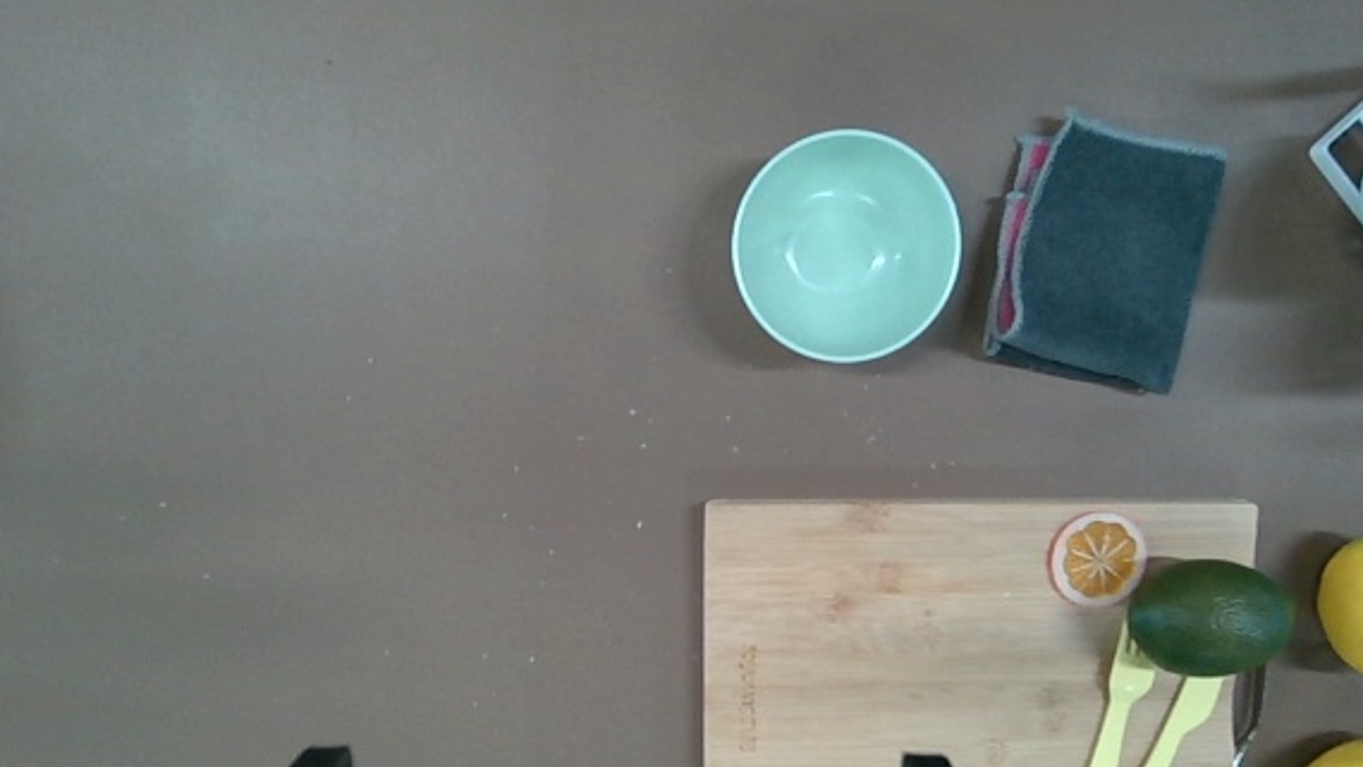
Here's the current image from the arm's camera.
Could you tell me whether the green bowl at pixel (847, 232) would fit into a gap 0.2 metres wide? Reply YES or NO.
YES
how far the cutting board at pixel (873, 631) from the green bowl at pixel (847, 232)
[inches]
9.3
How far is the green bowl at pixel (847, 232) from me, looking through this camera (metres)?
0.522
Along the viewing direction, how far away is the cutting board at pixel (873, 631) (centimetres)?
55.8
